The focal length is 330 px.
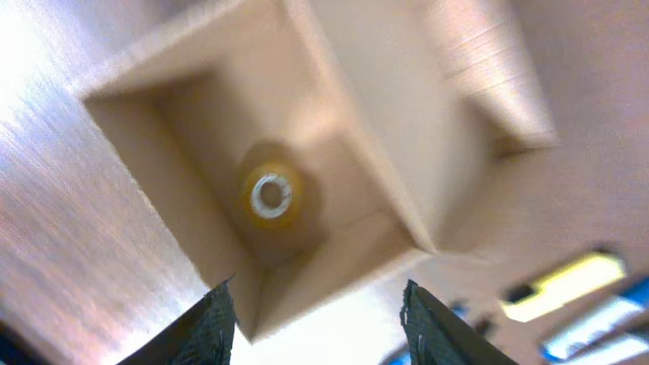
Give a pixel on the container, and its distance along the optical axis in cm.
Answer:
(184,133), 28.4 cm

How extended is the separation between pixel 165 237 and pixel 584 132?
40.5 centimetres

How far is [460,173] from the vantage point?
0.861 feet

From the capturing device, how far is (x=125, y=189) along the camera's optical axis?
29.5 cm

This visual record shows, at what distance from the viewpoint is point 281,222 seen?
1.001 ft

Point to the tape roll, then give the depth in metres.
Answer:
(272, 196), 0.296 metres

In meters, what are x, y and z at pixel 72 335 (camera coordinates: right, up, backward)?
(-0.247, -0.153, -0.323)

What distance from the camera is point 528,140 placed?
1.000ft

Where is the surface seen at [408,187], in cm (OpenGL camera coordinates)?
(5.8, -0.4, -21.9)

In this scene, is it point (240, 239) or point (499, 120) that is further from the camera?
point (240, 239)

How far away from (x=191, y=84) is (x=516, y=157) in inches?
11.88

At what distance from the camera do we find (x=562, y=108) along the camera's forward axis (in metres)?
0.30

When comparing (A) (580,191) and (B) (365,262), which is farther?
(A) (580,191)

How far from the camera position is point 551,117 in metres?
0.30

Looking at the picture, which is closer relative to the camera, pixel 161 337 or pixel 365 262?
pixel 161 337

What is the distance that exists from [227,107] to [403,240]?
0.593 ft

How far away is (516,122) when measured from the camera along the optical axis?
260mm

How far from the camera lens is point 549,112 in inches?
11.80

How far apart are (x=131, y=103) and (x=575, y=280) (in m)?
0.43
